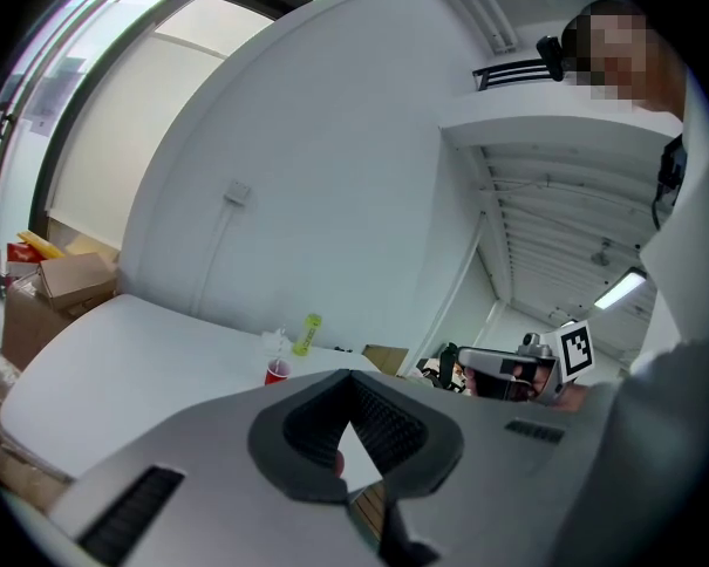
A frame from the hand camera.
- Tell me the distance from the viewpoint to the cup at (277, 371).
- 42.9 centimeters.
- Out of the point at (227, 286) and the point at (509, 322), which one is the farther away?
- The point at (509, 322).
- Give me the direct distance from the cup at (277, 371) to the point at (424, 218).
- 120.6 centimeters.
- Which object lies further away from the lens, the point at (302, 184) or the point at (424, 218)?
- The point at (424, 218).
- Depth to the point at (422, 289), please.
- 139.5 centimeters.
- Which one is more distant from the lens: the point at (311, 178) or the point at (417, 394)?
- The point at (311, 178).
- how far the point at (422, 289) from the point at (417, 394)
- 141.6 centimeters.
